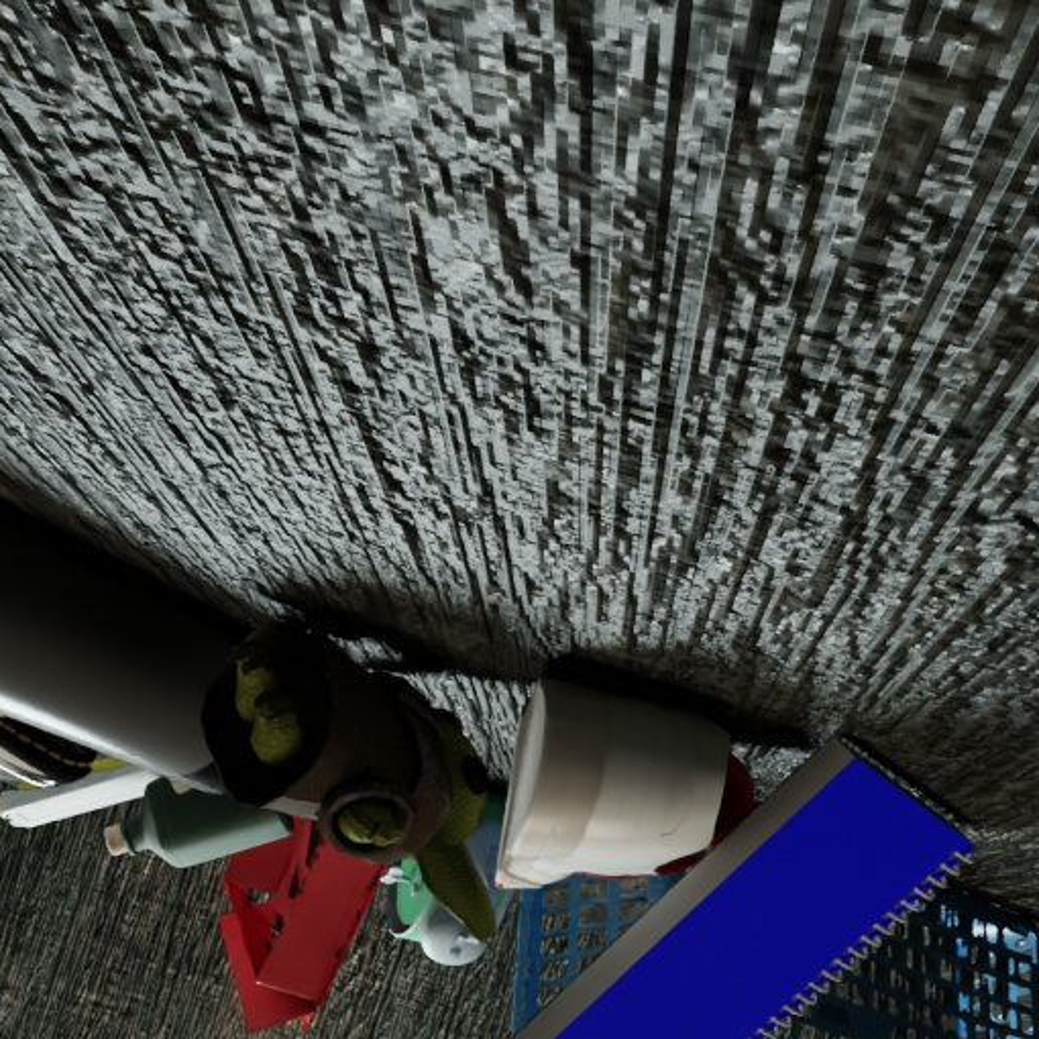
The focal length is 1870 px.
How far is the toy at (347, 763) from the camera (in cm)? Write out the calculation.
Edges: (201, 722), (488, 887)
Physical size across the line of sight ≈ 15.3 cm
Apparent size = √((488 − 201)² + (887 − 722)²) = 331 px
Depth = focal length × physical size ÷ apparent size = 1870 × 15.3 ÷ 331 = 86.4 cm
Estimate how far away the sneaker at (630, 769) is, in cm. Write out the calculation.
Edges: (504, 821), (735, 821)
Physical size across the line of sight ≈ 10.5 cm
Apparent size = 735 − 504 = 231 px
Depth = focal length × physical size ÷ apparent size = 1870 × 10.5 ÷ 231 = 85.0 cm
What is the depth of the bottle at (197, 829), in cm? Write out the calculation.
Edges: (127, 809), (283, 839)
Physical size across the line of sight ≈ 11.5 cm
Apparent size = √((283 − 127)² + (839 − 809)²) = 159 px
Depth = focal length × physical size ÷ apparent size = 1870 × 11.5 ÷ 159 = 135.3 cm
